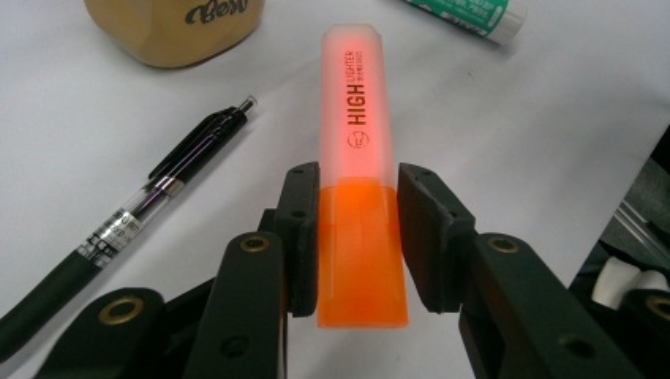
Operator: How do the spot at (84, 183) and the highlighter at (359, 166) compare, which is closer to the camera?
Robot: The highlighter at (359, 166).
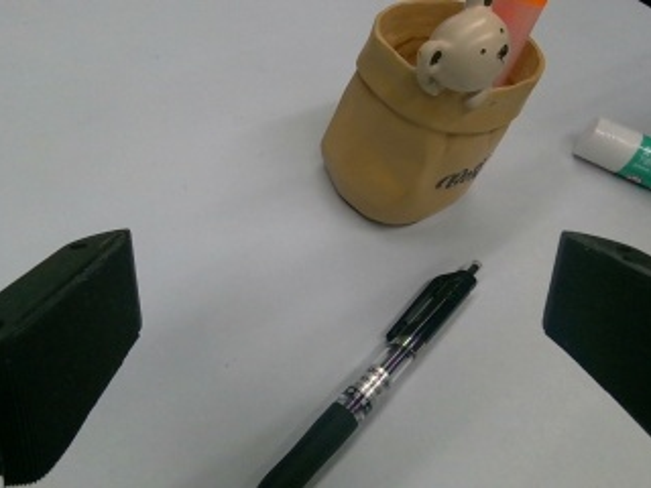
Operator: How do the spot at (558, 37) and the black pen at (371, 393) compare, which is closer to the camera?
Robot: The black pen at (371, 393).
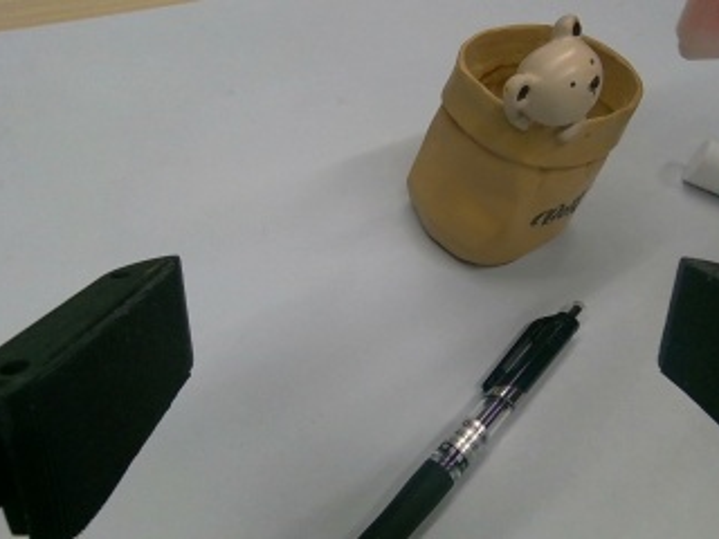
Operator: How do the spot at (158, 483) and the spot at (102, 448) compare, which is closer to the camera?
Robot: The spot at (102, 448).
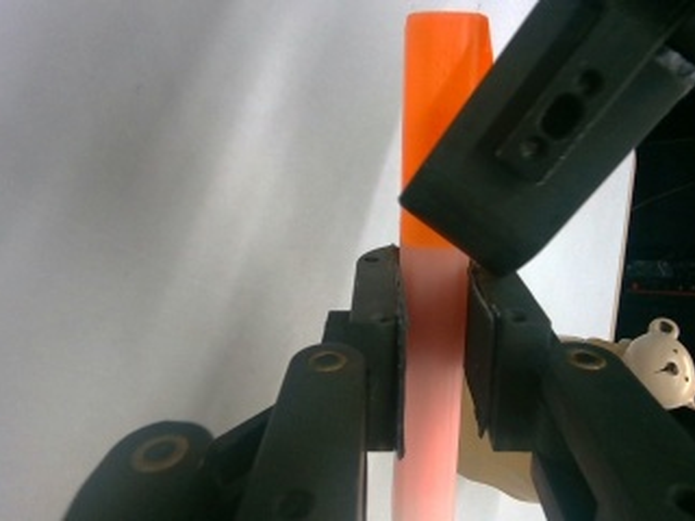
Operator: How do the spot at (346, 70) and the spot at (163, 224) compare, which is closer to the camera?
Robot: The spot at (163, 224).
